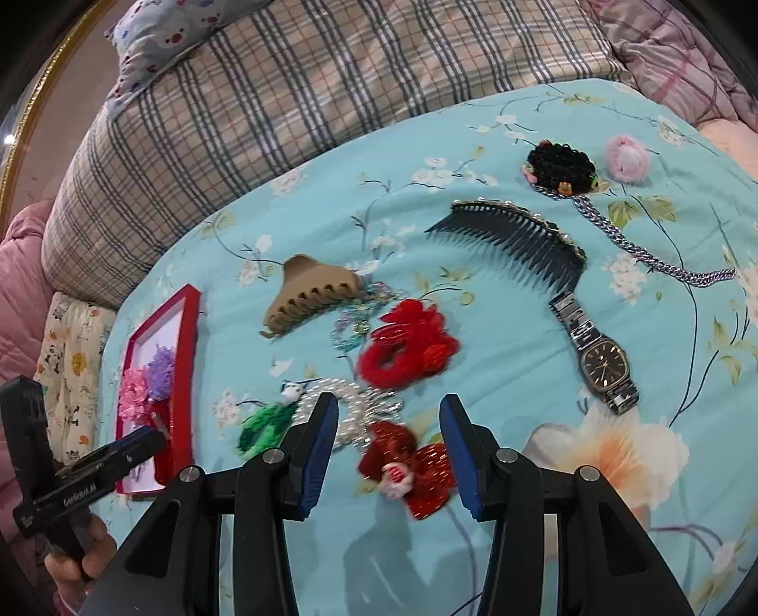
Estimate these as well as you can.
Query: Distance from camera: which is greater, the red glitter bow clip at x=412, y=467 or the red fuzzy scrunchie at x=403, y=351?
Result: red fuzzy scrunchie
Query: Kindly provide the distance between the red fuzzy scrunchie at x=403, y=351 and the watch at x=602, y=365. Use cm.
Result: 12.3
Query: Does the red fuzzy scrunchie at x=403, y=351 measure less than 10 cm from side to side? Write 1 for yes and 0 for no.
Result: 1
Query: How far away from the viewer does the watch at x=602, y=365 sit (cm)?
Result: 12.8
